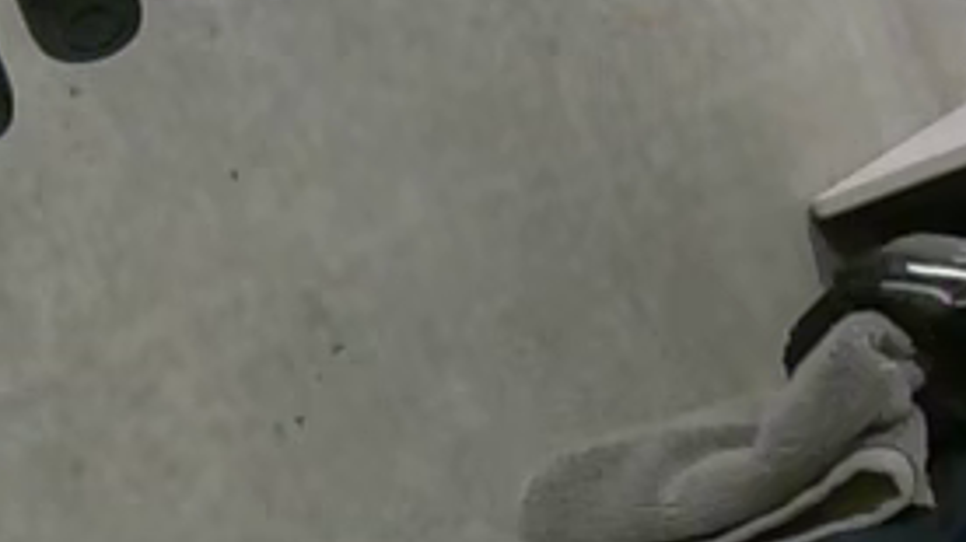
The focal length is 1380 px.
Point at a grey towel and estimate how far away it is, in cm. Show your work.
Position in the image: (712, 480)
Edges: (524, 499), (911, 400)
Apparent span = sqrt((911 - 524)**2 + (499 - 400)**2) = 399 px
Actual span ~ 18.1 cm
Depth = focal length * actual span / apparent span = 1380 * 18.1 / 399 = 62.6 cm
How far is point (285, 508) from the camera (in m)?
0.937
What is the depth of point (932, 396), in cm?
61.7
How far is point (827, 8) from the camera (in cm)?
197.1
